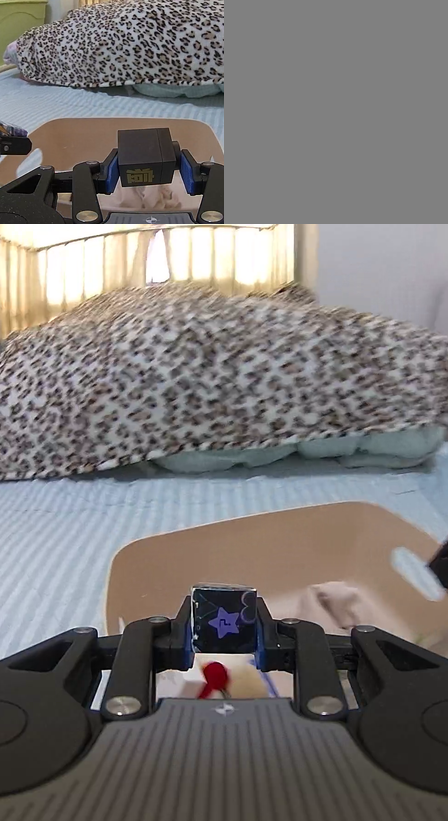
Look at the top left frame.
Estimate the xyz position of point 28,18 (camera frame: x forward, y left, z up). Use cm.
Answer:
(137.9, 65.0, 67.7)

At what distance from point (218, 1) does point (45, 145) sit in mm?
666

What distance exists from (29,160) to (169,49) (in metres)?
0.497

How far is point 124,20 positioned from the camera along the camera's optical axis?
2.252ft

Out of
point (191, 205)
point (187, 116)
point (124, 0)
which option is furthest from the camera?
point (124, 0)

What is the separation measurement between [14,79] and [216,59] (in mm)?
1030

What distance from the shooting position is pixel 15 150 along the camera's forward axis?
166 mm

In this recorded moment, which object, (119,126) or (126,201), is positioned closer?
(126,201)

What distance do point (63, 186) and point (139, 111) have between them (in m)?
0.551

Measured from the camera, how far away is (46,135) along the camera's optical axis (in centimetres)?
38.3

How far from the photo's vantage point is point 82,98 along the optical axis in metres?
0.765

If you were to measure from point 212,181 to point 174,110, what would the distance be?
0.564 metres

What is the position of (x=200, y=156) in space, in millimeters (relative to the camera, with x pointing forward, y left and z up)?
(325, -144, -75)

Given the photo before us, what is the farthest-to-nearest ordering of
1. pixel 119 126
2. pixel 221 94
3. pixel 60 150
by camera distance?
pixel 221 94
pixel 60 150
pixel 119 126

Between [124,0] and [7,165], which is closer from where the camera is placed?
[7,165]

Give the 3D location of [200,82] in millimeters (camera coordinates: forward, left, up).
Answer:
(602, -269, 92)

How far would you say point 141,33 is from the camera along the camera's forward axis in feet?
2.117

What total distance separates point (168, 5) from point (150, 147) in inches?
25.80

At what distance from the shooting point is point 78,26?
0.846 meters

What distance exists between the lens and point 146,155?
0.401 ft

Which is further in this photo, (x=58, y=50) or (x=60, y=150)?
(x=58, y=50)

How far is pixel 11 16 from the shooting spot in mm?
1227

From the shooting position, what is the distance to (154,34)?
62.6 cm
